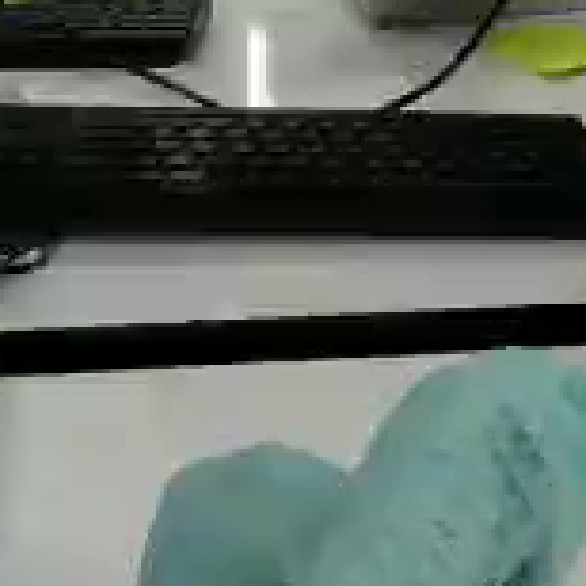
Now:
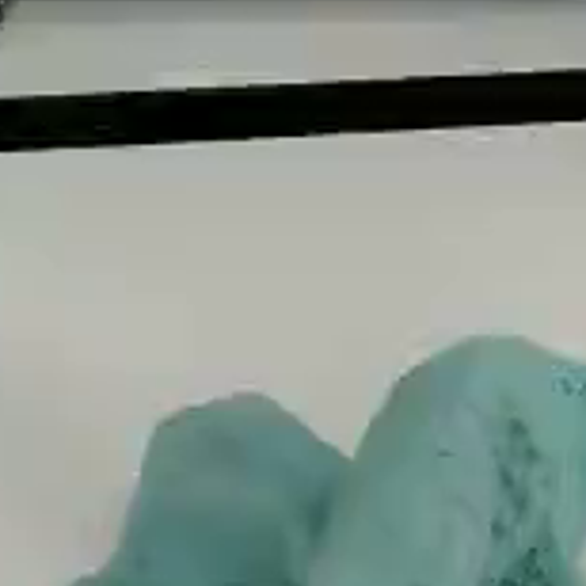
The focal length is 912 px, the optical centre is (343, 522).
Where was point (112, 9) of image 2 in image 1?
[144, 253]
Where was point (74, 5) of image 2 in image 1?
[111, 251]
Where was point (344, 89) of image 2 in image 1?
[342, 322]
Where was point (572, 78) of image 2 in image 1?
[538, 312]
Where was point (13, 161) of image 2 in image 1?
[55, 383]
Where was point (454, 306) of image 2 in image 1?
hidden
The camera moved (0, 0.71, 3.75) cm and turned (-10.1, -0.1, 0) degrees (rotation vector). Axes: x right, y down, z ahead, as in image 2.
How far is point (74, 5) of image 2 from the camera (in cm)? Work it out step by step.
Match in image 1: (111, 251)
Lens distortion: small
With the camera's turn undone = (111, 251) rotated by (10.1, 0.1, 0) degrees = (96, 65)
Disparity in y = 65 - 5 = 60 px
Pixels from centre = 65 - 522 = -457 px
Depth = (focal length * move down - pixels from centre * move ahead) / disparity = (912 * 0.71 - (-457) * 3.75) / 60 = (647.52 - (-1713.75)) / 60 = 2361.27 / 60 = 39.4 cm
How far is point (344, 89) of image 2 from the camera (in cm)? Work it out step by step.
Match in image 1: (342, 322)
Lens distortion: small
With the camera's turn undone = (342, 322) rotated by (10.1, 0.1, 0) degrees = (344, 145)
Disparity in y = 145 - 89 = 56 px
Pixels from centre = 145 - 522 = -377 px
Depth = (focal length * move down - pixels from centre * move ahead) / disparity = (912 * 0.71 - (-377) * 3.75) / 56 = (647.52 - (-1413.75)) / 56 = 2061.27 / 56 = 36.8 cm
